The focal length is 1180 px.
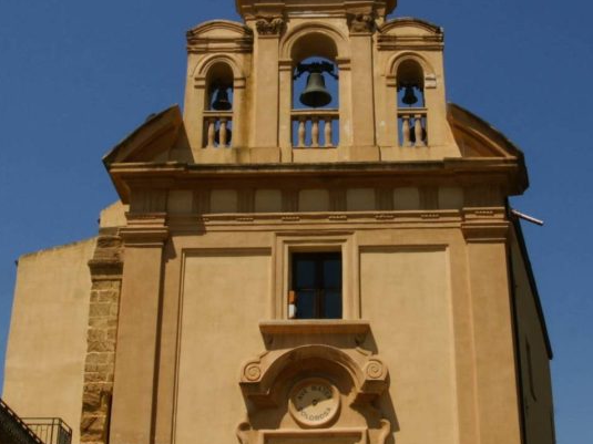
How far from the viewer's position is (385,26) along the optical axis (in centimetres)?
2189

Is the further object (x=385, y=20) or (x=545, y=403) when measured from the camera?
(x=545, y=403)

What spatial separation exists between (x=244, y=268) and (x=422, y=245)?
306 centimetres

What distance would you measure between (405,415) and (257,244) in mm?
3859

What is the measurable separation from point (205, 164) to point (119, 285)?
2771 millimetres

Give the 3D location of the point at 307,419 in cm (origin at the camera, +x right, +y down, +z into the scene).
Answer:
(18, 318, 1898)

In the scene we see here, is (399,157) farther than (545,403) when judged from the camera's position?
No

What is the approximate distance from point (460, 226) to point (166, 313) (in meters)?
5.20

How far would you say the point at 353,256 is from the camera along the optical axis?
19.9 m

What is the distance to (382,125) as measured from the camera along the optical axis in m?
21.0

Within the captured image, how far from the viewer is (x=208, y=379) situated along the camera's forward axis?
1931cm

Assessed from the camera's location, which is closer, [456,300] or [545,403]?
[456,300]

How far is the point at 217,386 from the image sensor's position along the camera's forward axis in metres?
19.2

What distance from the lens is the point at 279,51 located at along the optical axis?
2184 centimetres

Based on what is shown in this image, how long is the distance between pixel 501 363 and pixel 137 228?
6558 mm

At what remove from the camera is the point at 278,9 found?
2212cm

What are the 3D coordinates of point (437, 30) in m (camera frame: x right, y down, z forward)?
(2.62, -3.57, 21.88)

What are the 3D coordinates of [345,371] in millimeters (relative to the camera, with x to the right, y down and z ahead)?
(791, 2427, 19092)

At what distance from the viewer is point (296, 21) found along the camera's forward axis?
2211 centimetres

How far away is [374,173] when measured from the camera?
2033 centimetres

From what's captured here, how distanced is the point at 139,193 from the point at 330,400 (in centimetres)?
499
